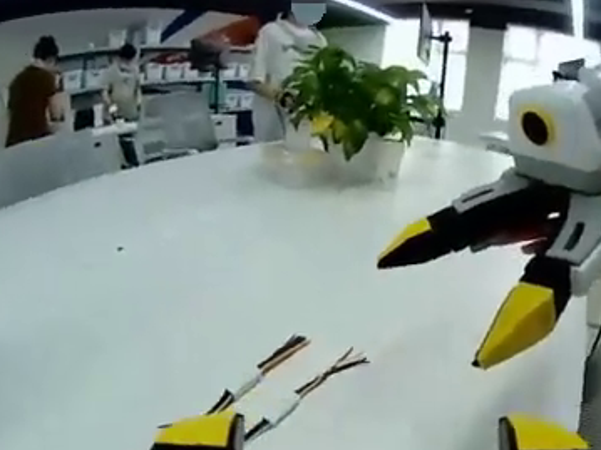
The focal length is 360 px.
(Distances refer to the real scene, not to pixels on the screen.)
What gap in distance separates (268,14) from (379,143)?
245.55 inches

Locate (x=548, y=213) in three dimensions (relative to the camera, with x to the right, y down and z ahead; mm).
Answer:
(172, -12, 204)

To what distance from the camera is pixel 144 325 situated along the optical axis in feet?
1.100

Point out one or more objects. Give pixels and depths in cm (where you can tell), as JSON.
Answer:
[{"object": "white table", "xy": [64, 291]}, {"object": "potted plant", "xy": [355, 99], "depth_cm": 75.2}]

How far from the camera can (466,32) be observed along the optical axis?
16.272 feet

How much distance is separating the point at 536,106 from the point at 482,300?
0.272 meters

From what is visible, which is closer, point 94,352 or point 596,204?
point 596,204

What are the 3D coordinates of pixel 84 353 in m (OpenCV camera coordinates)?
(-0.221, 0.116, 0.286)

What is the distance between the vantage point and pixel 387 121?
0.769 meters

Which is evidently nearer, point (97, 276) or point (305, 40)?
point (97, 276)

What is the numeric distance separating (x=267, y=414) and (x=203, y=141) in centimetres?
238.3

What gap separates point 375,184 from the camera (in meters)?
0.854

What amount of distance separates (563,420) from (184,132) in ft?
8.141

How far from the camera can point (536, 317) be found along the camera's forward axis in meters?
0.125

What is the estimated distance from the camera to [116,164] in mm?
2586

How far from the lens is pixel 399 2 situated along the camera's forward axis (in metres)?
5.151

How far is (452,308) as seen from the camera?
362 millimetres

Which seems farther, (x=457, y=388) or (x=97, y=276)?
(x=97, y=276)
